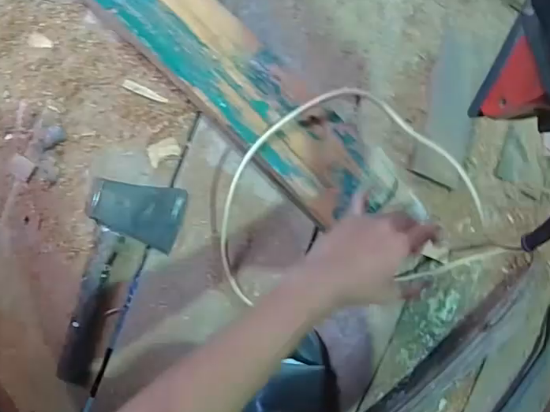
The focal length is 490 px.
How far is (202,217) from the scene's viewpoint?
585 mm

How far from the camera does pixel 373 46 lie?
63.4cm

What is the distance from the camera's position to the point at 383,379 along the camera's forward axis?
0.63 meters

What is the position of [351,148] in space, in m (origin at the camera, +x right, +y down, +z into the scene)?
(0.090, -0.064, 0.561)

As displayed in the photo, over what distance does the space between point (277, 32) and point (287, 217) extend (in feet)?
0.77

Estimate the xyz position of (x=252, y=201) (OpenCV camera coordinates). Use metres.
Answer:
(-0.027, -0.006, 0.597)

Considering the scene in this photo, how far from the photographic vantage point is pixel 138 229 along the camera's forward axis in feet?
1.83

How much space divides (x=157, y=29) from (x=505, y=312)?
0.58 metres

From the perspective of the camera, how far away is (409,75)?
2.056 feet

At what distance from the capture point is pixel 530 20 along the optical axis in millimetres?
238

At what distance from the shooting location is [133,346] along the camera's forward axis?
566 mm

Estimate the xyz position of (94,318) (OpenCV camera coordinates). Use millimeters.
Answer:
(-212, 140, 548)

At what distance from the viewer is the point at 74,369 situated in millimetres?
544

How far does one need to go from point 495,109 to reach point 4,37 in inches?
21.75

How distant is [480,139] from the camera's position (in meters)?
0.65
